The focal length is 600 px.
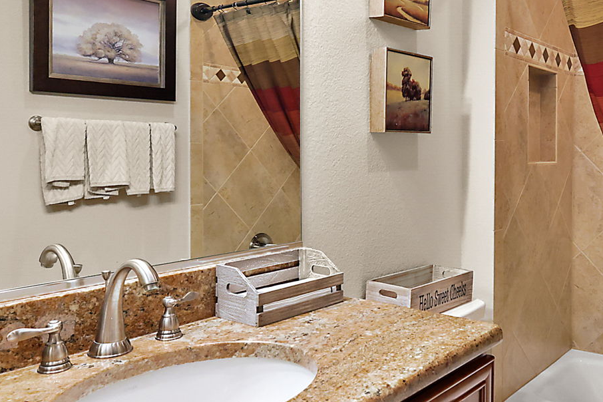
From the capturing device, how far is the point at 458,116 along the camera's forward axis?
79.4 inches

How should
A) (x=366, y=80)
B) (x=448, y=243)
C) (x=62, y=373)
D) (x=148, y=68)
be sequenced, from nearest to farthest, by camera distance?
1. (x=62, y=373)
2. (x=148, y=68)
3. (x=366, y=80)
4. (x=448, y=243)

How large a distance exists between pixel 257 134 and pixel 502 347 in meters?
1.19

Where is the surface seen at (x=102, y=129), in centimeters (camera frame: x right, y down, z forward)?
(-36, -14, 120)

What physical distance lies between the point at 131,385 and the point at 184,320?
252mm

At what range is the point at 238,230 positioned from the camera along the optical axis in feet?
4.71

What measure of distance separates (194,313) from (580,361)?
1778 millimetres

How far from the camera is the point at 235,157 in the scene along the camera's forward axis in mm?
1419

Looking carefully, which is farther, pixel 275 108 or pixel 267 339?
pixel 275 108

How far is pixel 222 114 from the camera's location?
4.54 feet

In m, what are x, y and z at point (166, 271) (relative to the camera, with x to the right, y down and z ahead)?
(-0.26, 0.14, 1.31)

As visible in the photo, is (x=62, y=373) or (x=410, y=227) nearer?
(x=62, y=373)

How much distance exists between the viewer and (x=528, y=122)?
88.4 inches

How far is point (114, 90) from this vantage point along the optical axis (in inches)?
47.7

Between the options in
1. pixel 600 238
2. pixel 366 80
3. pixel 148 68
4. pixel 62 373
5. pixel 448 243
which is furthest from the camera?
pixel 600 238

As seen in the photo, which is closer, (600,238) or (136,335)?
(136,335)

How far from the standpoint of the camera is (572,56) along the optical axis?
2.46 meters

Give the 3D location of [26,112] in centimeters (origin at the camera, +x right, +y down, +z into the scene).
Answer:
(-45, -15, 110)

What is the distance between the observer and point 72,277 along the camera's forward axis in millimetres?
1173

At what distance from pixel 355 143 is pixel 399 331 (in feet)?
2.14

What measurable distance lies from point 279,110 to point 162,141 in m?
0.31

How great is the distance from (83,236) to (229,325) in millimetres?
323

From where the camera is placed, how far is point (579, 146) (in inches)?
98.6
